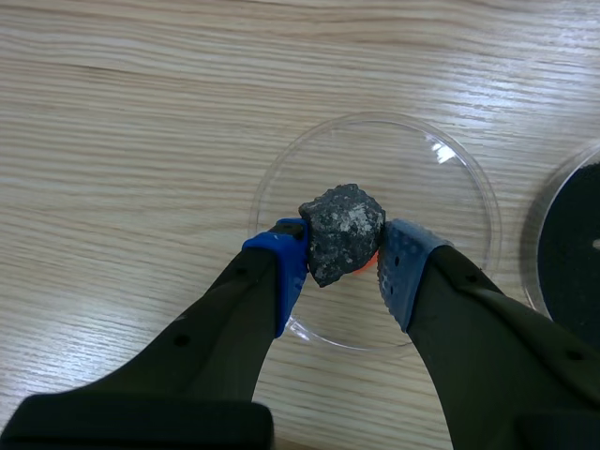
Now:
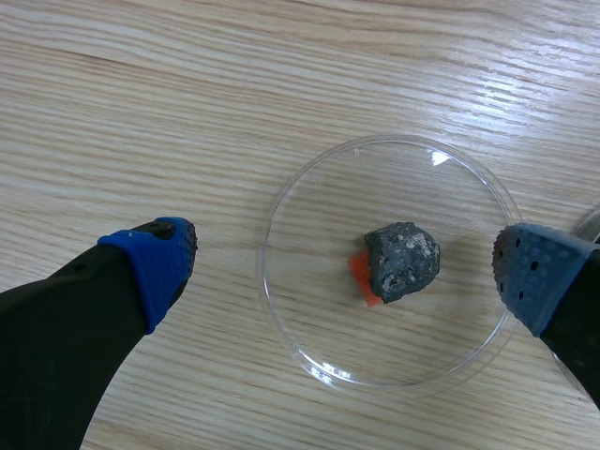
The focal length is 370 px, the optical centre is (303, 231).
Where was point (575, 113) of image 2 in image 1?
[531, 81]
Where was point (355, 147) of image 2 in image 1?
[332, 128]
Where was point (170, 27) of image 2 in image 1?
[160, 36]
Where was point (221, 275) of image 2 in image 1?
[219, 254]
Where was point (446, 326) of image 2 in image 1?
hidden
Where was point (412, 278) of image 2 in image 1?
moved
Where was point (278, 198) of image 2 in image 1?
[266, 180]
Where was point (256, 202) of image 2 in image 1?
[246, 185]
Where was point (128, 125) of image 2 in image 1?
[129, 125]
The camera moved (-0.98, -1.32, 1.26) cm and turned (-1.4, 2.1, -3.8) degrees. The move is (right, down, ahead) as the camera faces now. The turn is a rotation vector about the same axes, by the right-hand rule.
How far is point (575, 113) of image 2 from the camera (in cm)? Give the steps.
Same point in image 1: (531, 81)
Lens distortion: small
Corrected for the turn = (531, 81) rotated by (1.4, -2.1, 3.8) degrees = (524, 89)
Parallax in x = 524 - 575 = -51 px
Pixels from centre = 524 - 303 = 221 px
Depth = (focal length * move right - pixels from centre * move ahead) / parallax = (370 * (-0.98) - 221 * 1.26) / (-51) = (-362.6 - 278.46) / (-51) = -641.06 / (-51) = 12.6 cm
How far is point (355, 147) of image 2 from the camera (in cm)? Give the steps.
Same point in image 1: (332, 128)
Lens distortion: small
Corrected for the turn = (332, 128) rotated by (1.4, -2.1, 3.8) degrees = (326, 120)
Parallax in x = 326 - 355 = -29 px
Pixels from centre = 326 - 303 = 23 px
Depth = (focal length * move right - pixels from centre * move ahead) / parallax = (370 * (-0.98) - 23 * 1.26) / (-29) = (-362.6 - 28.98) / (-29) = -391.58 / (-29) = 13.5 cm
